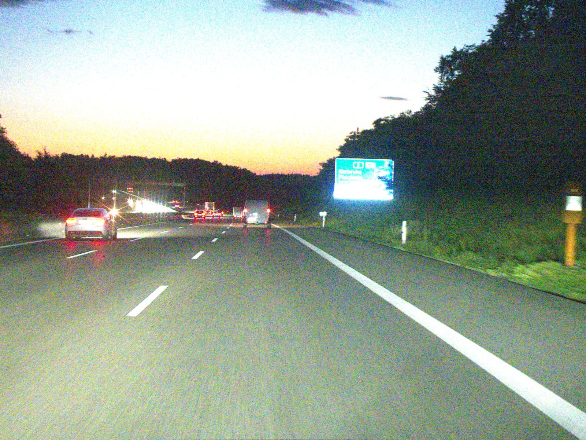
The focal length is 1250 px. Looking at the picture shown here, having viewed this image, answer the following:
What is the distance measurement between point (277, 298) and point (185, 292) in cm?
196

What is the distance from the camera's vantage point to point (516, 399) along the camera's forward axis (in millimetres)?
9828

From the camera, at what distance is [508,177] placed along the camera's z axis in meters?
61.3

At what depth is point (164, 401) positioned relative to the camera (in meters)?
9.59

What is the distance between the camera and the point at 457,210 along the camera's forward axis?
223 feet

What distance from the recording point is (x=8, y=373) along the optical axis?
11.1m

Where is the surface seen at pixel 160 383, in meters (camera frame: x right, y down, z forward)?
(-1.11, 1.36, 10.52)

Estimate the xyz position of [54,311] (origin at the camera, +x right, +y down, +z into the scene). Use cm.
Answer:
(-327, 125, 1716)

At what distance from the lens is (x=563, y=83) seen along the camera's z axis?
47.6 metres

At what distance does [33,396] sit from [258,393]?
1.75m

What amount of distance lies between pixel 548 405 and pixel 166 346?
4.82m

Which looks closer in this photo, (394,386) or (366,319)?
(394,386)

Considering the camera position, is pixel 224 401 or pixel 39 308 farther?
pixel 39 308

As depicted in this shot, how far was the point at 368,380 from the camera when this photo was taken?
1068 centimetres

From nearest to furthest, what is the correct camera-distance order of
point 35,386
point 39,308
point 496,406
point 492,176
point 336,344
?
1. point 496,406
2. point 35,386
3. point 336,344
4. point 39,308
5. point 492,176

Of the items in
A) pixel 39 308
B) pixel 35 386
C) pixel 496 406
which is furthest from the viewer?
pixel 39 308

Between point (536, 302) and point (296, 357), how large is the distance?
327 inches

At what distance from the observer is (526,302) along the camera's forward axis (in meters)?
19.6

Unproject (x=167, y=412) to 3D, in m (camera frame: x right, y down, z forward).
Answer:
(-0.91, 1.38, 9.04)

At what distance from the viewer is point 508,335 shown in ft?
48.2

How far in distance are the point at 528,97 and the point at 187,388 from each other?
4138 cm

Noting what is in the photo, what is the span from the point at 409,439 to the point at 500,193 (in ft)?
173

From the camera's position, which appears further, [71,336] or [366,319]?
[366,319]
